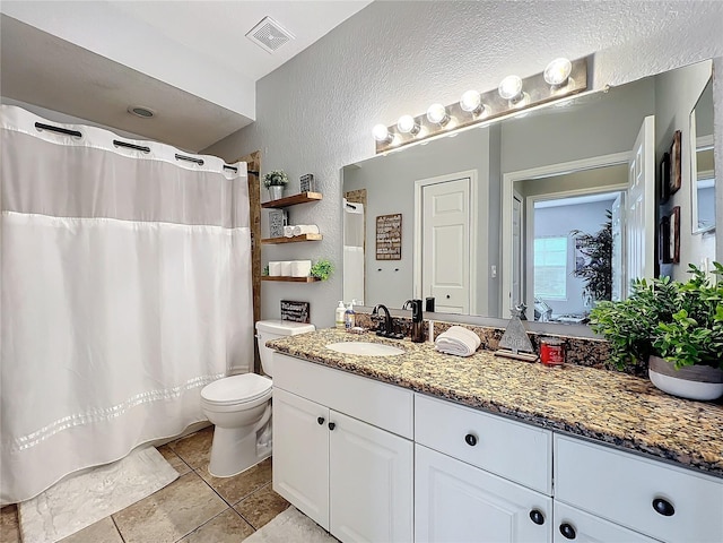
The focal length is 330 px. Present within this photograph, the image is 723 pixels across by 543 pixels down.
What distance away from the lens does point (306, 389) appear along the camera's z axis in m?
1.41

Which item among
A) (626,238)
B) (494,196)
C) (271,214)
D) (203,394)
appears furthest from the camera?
(271,214)

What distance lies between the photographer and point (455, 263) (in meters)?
1.57

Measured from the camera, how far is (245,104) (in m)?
2.51

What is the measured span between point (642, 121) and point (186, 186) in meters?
2.43

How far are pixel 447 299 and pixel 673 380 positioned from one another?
0.84m

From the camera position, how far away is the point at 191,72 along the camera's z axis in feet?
7.14

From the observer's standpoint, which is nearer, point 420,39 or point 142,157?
point 420,39

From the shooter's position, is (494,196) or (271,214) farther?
(271,214)

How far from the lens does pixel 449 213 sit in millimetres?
1592

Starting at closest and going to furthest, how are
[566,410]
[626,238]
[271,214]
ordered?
1. [566,410]
2. [626,238]
3. [271,214]

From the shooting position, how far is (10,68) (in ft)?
6.20

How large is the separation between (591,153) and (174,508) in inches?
95.4

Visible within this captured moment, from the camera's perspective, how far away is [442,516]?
1.03 metres

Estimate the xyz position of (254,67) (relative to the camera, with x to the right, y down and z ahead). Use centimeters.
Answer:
(-77, -146, 239)

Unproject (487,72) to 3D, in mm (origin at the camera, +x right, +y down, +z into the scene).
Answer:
(554, -872, 1463)

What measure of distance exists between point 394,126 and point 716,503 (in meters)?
1.73

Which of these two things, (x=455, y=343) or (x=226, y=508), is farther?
(x=226, y=508)

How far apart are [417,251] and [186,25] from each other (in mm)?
1891

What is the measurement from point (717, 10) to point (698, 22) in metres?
0.04

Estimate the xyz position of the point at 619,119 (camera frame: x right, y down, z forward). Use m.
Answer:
(0.92, -0.54, 1.19)

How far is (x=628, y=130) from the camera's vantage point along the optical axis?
1176 mm

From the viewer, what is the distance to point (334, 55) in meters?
2.04
